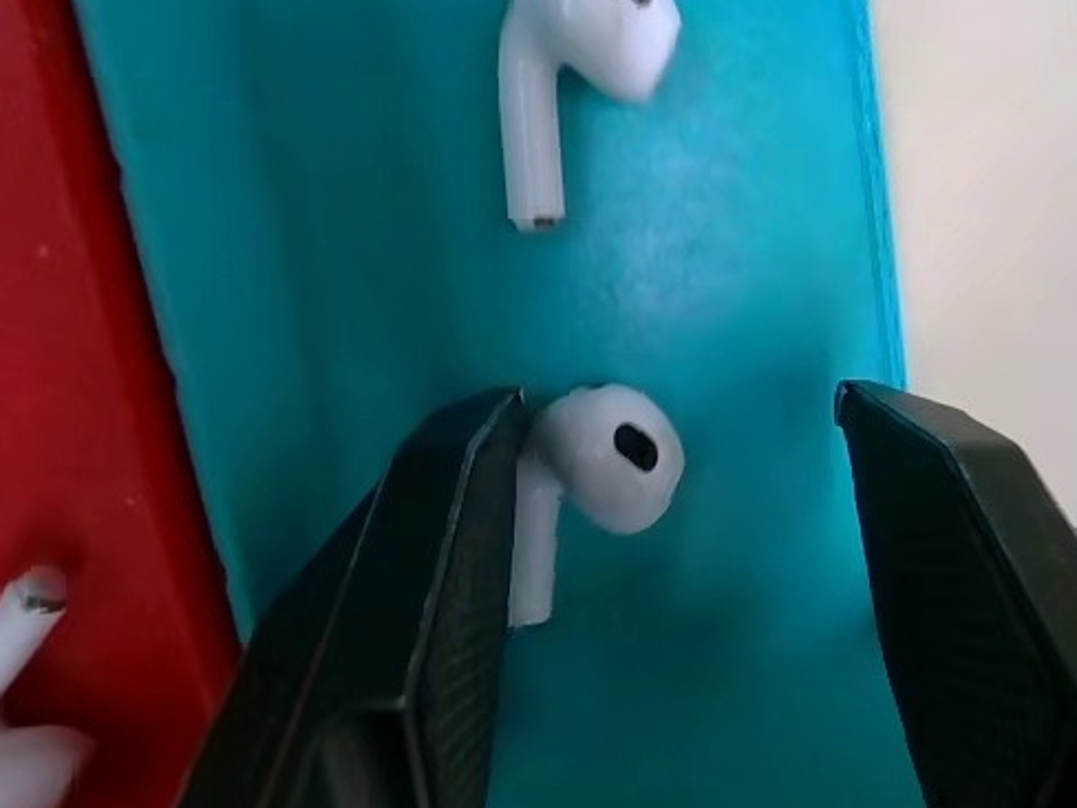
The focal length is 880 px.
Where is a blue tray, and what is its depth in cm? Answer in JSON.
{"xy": [290, 82], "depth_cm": 9.3}
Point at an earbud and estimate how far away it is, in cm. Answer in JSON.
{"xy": [592, 9], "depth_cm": 8.8}
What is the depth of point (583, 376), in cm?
10.2
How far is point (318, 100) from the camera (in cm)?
9.4
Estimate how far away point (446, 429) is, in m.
0.081
